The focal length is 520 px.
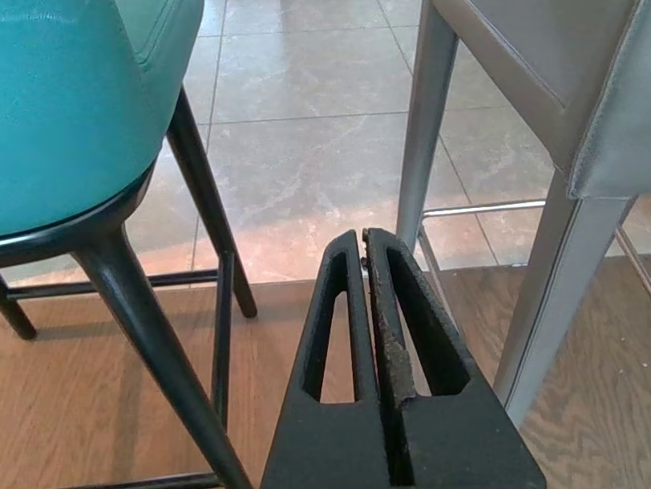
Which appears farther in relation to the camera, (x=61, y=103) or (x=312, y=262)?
(x=312, y=262)

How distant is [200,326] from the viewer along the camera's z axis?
92.1cm

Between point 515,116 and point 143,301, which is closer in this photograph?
point 143,301

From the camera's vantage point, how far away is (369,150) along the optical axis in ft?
4.30

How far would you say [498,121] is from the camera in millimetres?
1402

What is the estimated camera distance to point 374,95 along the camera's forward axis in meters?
1.51

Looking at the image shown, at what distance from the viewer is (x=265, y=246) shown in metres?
1.07

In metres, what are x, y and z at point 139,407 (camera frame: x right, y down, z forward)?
(-0.296, 0.258, 0.807)

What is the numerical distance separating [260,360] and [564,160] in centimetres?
64.5

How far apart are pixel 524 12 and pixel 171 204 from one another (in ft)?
2.93

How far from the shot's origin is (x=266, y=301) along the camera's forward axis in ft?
3.17

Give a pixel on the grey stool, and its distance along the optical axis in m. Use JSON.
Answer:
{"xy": [649, 75], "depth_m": 0.282}

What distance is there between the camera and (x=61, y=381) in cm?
84.2

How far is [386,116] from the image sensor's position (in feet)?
4.70

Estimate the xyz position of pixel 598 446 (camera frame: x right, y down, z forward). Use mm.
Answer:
(405, 299, 756)

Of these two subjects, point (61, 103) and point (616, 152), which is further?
point (616, 152)

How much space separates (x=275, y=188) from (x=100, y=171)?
91.9 cm

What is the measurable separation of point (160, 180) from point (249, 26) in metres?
0.92
